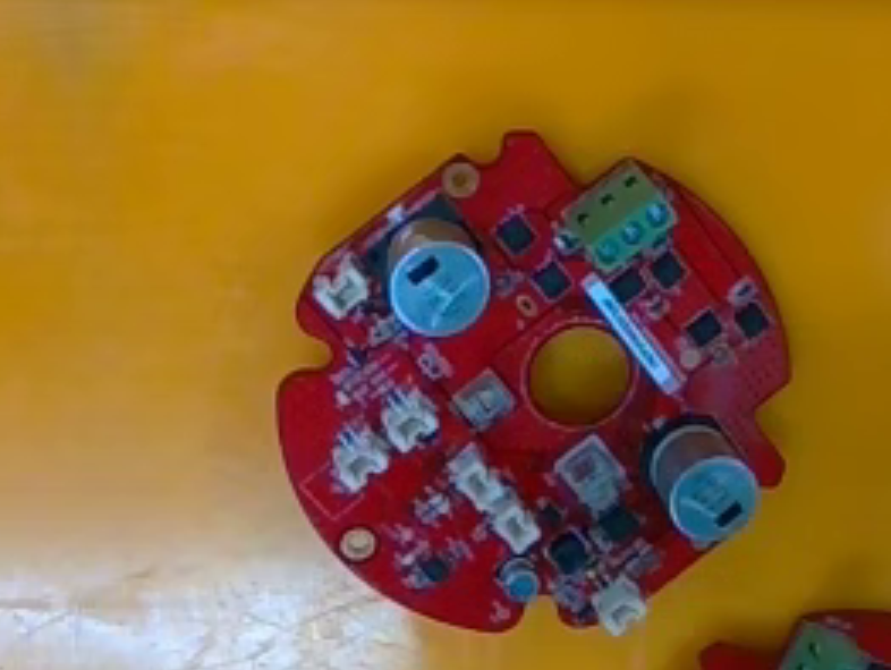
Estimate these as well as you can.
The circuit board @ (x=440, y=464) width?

9.0 centimetres

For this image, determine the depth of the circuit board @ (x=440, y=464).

23.7 centimetres

